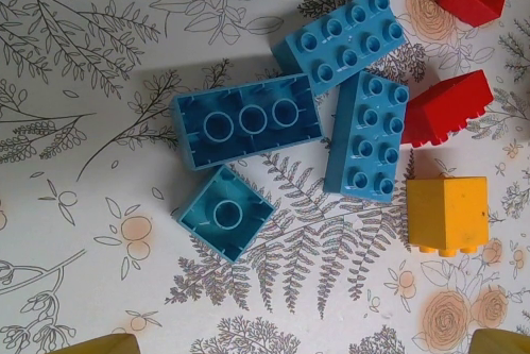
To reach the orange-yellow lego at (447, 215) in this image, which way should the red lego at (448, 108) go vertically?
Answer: down
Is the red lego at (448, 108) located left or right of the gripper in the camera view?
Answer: right
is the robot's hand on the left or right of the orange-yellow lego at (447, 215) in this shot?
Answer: left
